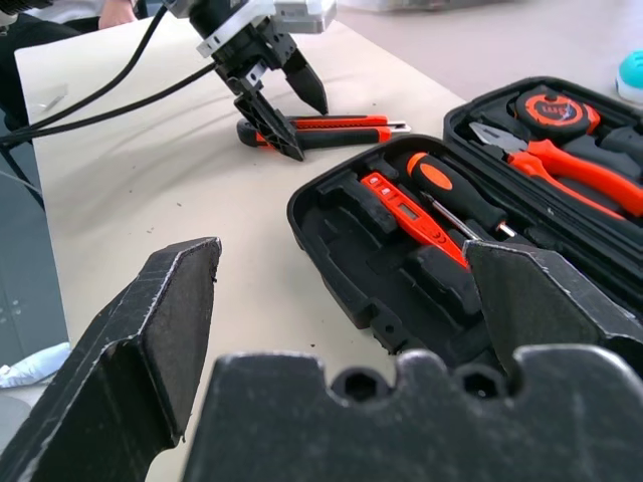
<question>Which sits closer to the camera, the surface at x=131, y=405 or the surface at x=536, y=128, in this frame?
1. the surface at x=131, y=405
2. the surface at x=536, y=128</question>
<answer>1</answer>
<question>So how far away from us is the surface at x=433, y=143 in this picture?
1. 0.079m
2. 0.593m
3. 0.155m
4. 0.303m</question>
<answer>4</answer>
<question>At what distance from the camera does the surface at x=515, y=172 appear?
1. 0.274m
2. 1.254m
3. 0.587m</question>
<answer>1</answer>
